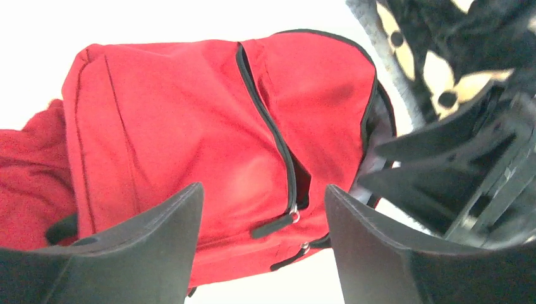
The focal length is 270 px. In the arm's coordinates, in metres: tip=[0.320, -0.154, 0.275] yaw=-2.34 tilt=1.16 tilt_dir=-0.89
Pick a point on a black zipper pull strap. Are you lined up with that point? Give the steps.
Black zipper pull strap: pixel (306, 246)
Where the gripper would land if lowered vertically: (233, 208)
Gap right in the picture ≈ 0.091 m
Gap up in the picture ≈ -0.039 m
Picture right, in the arm's axes = (cos(yaw), sin(yaw)) = (cos(-2.34), sin(-2.34)) = (-0.696, -0.718)
Picture up, in the arm's axes = (-sin(yaw), cos(yaw)) = (0.718, -0.696)
Move = gap right * picture right + gap up * picture up = 0.091 * (-0.696, -0.718) + (-0.039) * (0.718, -0.696) = (-0.091, -0.038) m
Target = tip + move = (0.320, -0.154) + (-0.091, -0.038) = (0.229, -0.192) m
Length of the move = sqrt((-0.091)^2 + (-0.038)^2) = 0.099 m
Lined up (within 0.02 m)? 0.099 >= 0.02, so no
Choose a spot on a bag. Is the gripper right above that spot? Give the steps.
Bag: pixel (253, 117)
Where the gripper would land if lowered vertically: (233, 208)
Gap right in the picture ≈ 0.013 m
Gap up in the picture ≈ 0.088 m
Picture right, in the arm's axes = (cos(yaw), sin(yaw)) = (cos(-2.34), sin(-2.34)) = (-0.696, -0.718)
Picture up, in the arm's axes = (-sin(yaw), cos(yaw)) = (0.718, -0.696)
Move = gap right * picture right + gap up * picture up = 0.013 * (-0.696, -0.718) + 0.088 * (0.718, -0.696) = (0.054, -0.071) m
Target = tip + move = (0.320, -0.154) + (0.054, -0.071) = (0.374, -0.225) m
Length of the move = sqrt(0.054^2 + (-0.071)^2) = 0.089 m
Lined up (within 0.02 m)? 0.089 >= 0.02, so no
